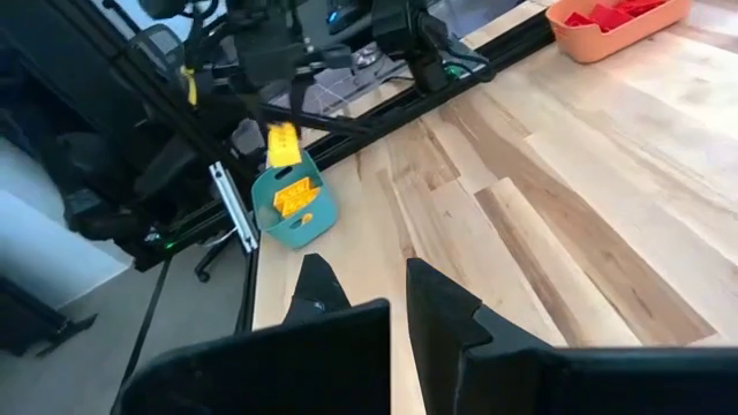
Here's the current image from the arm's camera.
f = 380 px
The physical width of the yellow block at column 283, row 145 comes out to 3.6 cm.
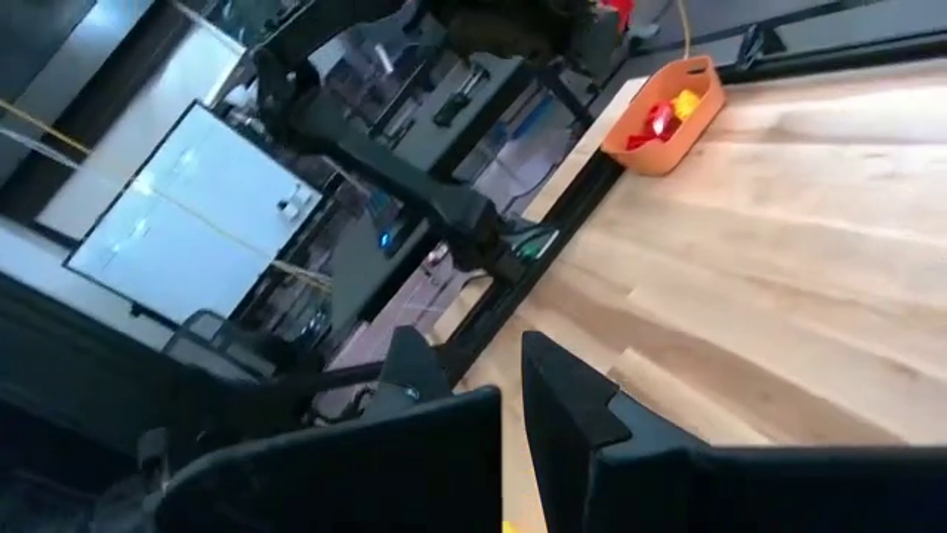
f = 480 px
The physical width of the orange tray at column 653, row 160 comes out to 16.5 cm.
